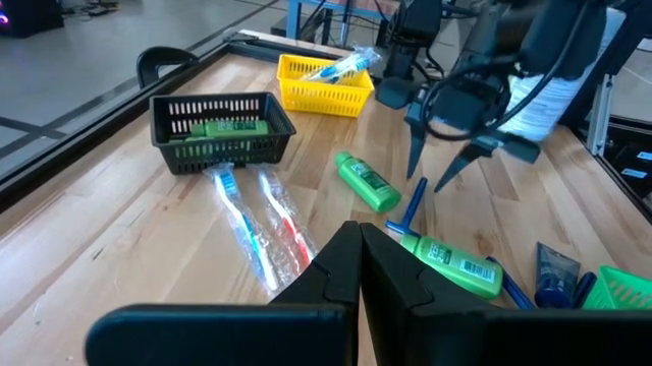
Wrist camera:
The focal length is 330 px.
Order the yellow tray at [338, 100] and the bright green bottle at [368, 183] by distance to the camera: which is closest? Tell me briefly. Looks like the bright green bottle.
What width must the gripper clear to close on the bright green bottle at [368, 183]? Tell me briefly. My estimate is 3.2 centimeters.
